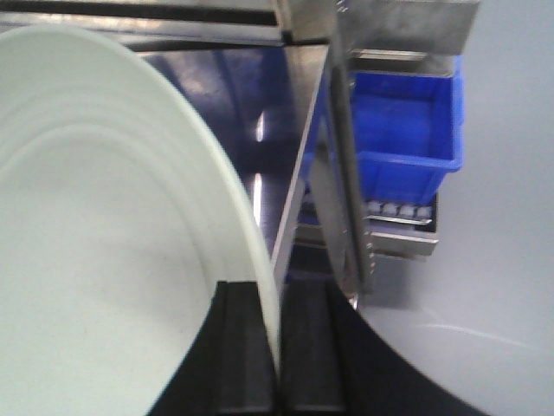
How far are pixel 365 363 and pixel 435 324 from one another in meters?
1.063

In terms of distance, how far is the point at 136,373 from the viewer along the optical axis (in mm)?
159

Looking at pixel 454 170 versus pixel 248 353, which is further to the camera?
pixel 454 170

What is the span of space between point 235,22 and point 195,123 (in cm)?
41.1

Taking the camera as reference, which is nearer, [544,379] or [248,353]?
[248,353]

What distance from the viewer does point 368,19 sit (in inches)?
18.50

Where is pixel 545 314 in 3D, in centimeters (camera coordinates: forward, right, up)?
(97.8, 61.2, -26.8)

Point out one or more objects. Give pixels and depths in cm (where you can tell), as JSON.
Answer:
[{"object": "glossy blue bin", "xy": [403, 129], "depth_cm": 114.7}, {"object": "green plate", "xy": [104, 242], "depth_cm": 16.3}, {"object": "mirror-bright steel shelf", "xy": [235, 105]}]

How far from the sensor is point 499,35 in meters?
1.443

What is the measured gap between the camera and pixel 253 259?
0.107m

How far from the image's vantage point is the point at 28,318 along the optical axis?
0.175m

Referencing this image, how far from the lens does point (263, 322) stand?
0.095 meters

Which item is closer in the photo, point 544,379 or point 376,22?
point 376,22

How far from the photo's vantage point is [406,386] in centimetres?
7.0

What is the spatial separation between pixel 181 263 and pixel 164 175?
0.102 ft

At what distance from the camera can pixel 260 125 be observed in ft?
1.332

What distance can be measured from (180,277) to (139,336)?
0.030 metres

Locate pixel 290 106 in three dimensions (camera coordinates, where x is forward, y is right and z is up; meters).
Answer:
(0.413, 0.014, 0.087)
